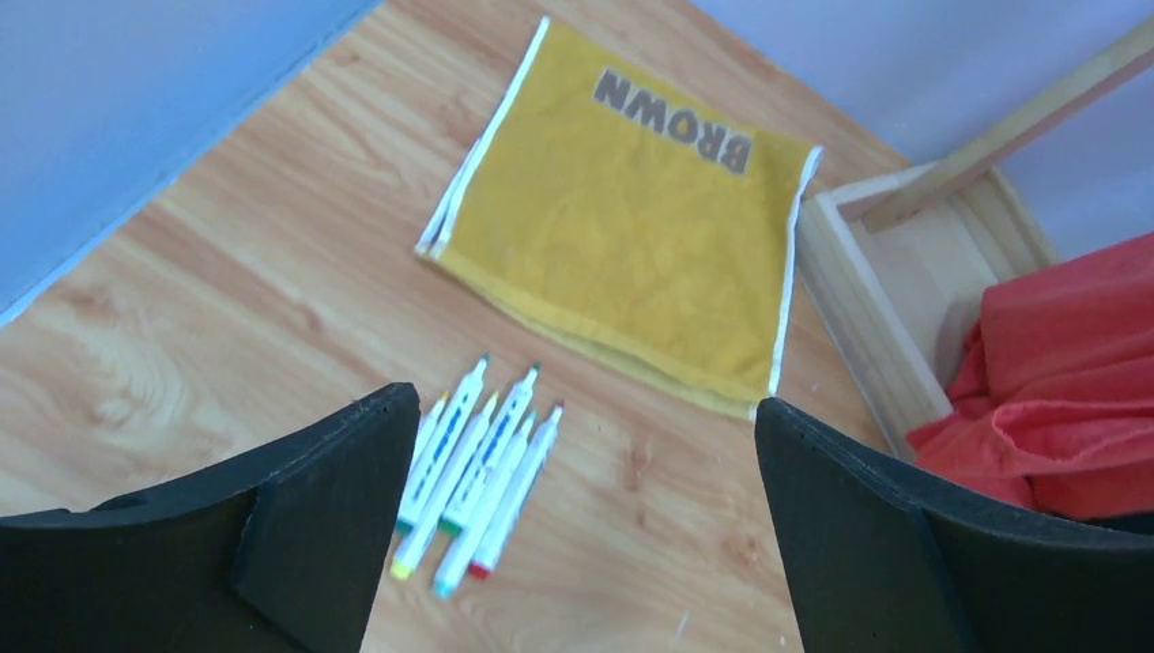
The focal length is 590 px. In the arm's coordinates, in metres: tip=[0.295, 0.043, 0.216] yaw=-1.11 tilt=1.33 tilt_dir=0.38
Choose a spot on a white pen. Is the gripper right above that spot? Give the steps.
White pen: at (467, 495)
Spot straight below the gripper: (470, 510)
Error right in the picture ≈ -0.002 m
Error up in the picture ≈ 0.007 m
Picture right, in the arm's axes = (cos(yaw), sin(yaw)) = (cos(-1.11), sin(-1.11)) = (0.445, -0.896)
Picture up, in the arm's axes = (-sin(yaw), cos(yaw)) = (0.896, 0.445)
Move = error right * picture right + error up * picture up = -0.002 * (0.445, -0.896) + 0.007 * (0.896, 0.445) = (0.005, 0.005) m
New position = tip + move = (0.295, 0.043) + (0.005, 0.005) = (0.300, 0.048) m
Length of the move = sqrt(0.005^2 + 0.005^2) = 0.007 m
Lined up (within 0.02 m)? 0.007 < 0.02, so yes
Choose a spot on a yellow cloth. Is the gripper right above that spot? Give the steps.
Yellow cloth: at (614, 218)
Spot straight below the gripper: (470, 510)
Error right in the picture ≈ 0.079 m
Error up in the picture ≈ 0.205 m
Picture right, in the arm's axes = (cos(yaw), sin(yaw)) = (cos(-1.11), sin(-1.11)) = (0.445, -0.896)
Picture up, in the arm's axes = (-sin(yaw), cos(yaw)) = (0.896, 0.445)
Move = error right * picture right + error up * picture up = 0.079 * (0.445, -0.896) + 0.205 * (0.896, 0.445) = (0.219, 0.020) m
New position = tip + move = (0.295, 0.043) + (0.219, 0.020) = (0.514, 0.063) m
Length of the move = sqrt(0.219^2 + 0.020^2) = 0.220 m
Lined up (within 0.02 m)? 0.220 >= 0.02, so no
